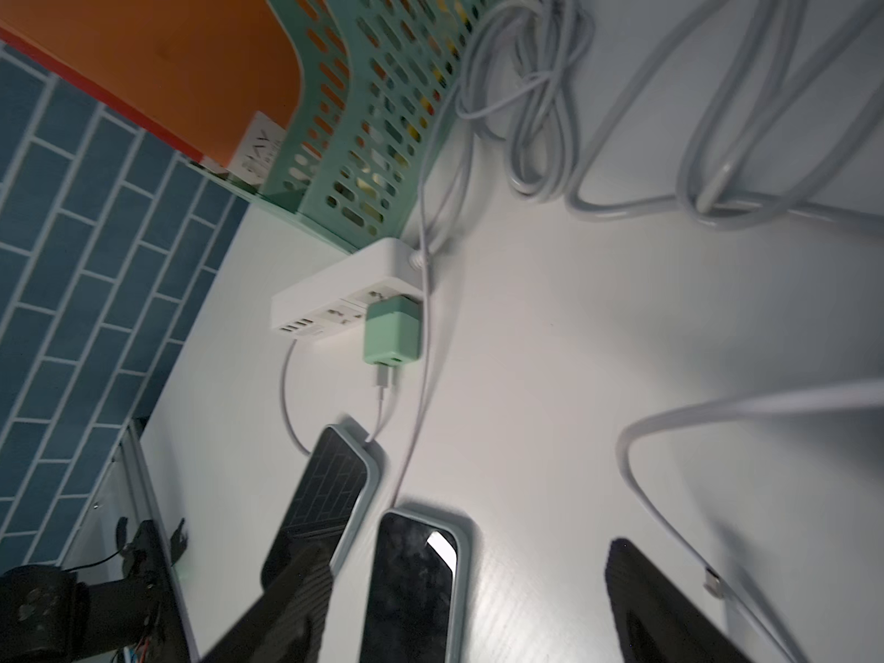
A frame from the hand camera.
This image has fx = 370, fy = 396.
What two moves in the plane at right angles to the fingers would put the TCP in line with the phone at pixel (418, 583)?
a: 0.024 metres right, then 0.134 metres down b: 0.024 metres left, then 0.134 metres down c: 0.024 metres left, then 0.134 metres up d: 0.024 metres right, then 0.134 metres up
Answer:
b
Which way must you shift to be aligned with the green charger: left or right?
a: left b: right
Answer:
a
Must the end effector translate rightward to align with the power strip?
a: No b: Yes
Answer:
a
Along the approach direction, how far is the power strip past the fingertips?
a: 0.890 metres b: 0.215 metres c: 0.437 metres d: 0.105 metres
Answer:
b
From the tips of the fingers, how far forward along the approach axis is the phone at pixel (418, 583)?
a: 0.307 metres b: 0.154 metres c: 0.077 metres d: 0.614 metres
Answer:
c
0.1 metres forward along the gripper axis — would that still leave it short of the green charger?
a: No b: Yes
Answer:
b
